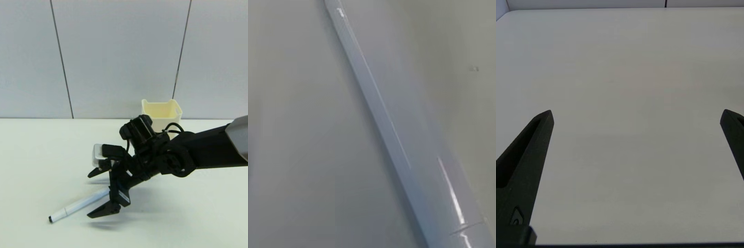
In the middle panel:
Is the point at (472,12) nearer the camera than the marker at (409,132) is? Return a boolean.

False

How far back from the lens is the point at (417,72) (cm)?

Approximately 15.3 cm.

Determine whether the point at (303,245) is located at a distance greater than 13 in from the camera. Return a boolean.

False

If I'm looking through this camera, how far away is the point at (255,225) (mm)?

Approximately 149 mm.

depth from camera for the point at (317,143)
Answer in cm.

15.9 cm.

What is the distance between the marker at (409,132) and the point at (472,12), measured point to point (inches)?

Around 2.3 in.

